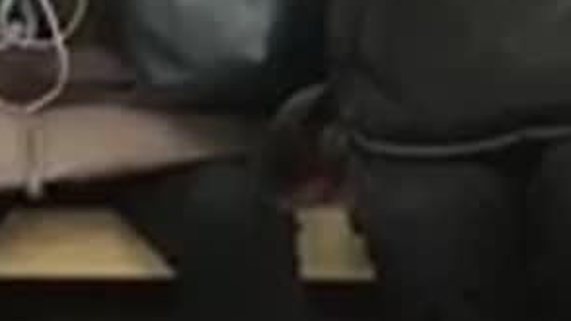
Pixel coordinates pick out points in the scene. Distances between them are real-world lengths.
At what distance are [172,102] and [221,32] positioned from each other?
0.10 metres

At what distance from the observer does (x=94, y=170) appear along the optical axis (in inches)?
92.6

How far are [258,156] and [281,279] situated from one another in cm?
12

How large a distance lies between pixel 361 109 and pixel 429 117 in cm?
7

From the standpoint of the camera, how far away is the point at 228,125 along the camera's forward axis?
7.92 ft

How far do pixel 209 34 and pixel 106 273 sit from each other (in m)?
0.26

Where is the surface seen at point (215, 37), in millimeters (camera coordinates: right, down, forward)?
(-65, -113, 2358)

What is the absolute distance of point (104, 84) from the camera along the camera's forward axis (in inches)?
97.3

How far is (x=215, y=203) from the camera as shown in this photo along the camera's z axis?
235 cm

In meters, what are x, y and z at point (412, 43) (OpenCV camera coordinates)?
(0.11, -0.10, 2.27)

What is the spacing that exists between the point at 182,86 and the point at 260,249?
0.57ft

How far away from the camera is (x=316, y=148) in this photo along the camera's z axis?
7.91 feet

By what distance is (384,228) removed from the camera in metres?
2.29

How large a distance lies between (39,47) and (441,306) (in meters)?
0.50

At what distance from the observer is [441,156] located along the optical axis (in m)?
2.29

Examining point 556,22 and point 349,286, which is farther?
point 349,286

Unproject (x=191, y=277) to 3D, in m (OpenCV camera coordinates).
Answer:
(-0.09, 0.11, 2.36)

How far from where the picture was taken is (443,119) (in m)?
2.27

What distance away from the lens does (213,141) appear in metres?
2.39
